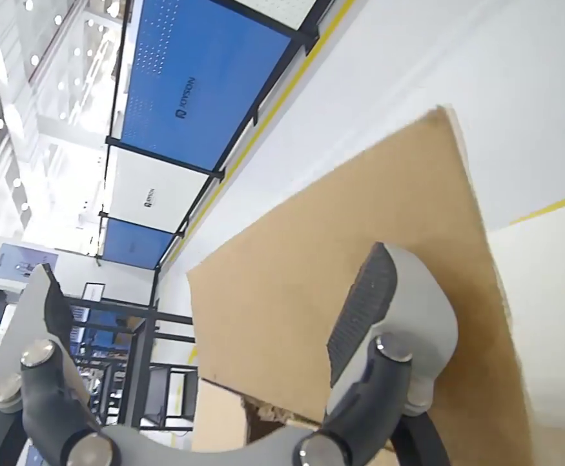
Say which is more distant from the camera: pixel (332, 84) or pixel (475, 110).
Options: pixel (332, 84) | pixel (475, 110)

pixel (332, 84)

Say which is more distant from the camera: pixel (48, 445) or pixel (248, 170).
Options: pixel (48, 445) | pixel (248, 170)

pixel (248, 170)

Say which is more distant from the camera: pixel (90, 48) or pixel (412, 116).
Options: pixel (412, 116) | pixel (90, 48)

pixel (90, 48)

Give the depth of pixel (124, 155) relative to the camera.
Options: 0.73 meters | 1.41 meters | 2.73 meters

2.73 meters

